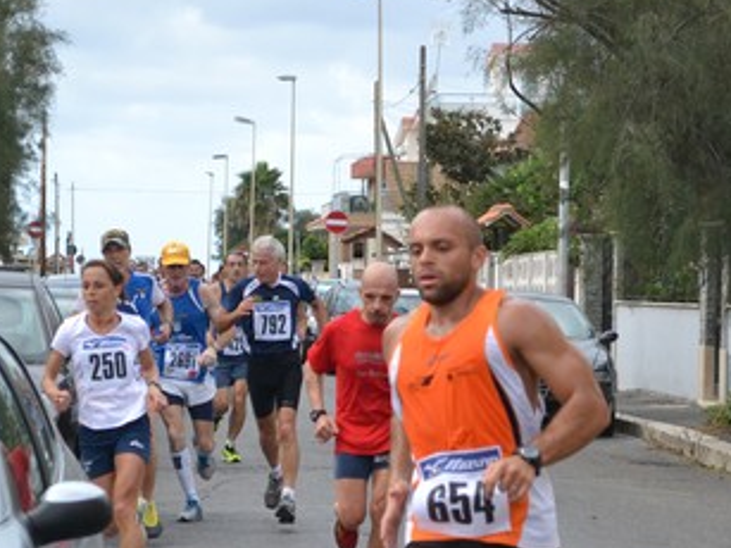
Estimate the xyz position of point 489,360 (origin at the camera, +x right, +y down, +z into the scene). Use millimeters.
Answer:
(363, 255, 6078)

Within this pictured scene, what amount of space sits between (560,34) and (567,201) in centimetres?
739

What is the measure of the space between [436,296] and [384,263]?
476 centimetres

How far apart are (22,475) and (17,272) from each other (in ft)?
30.0

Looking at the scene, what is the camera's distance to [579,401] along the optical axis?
6.00 m

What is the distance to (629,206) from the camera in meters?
22.5

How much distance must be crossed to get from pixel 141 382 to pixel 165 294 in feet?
16.9

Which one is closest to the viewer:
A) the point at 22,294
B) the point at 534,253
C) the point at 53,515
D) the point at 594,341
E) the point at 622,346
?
the point at 53,515

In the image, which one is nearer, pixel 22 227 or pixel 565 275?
pixel 565 275

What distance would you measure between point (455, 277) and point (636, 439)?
1912cm

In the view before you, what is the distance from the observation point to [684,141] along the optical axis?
22.4 m

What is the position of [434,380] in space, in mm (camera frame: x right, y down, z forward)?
(205, 315, 6166)

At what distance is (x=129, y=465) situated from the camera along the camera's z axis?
1056cm

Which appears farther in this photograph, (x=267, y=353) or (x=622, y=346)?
(x=622, y=346)

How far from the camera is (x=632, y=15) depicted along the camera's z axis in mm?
22542

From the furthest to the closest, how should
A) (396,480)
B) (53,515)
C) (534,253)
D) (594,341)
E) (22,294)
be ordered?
(534,253)
(594,341)
(22,294)
(396,480)
(53,515)

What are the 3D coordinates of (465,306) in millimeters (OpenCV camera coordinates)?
(304, 98, 6294)

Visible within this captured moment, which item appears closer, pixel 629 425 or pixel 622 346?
pixel 629 425

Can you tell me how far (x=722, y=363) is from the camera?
90.0ft

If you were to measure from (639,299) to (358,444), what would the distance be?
73.3 feet

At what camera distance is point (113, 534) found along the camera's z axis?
13.9 metres

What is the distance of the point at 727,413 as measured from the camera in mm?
23758

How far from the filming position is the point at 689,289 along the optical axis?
29.6 metres
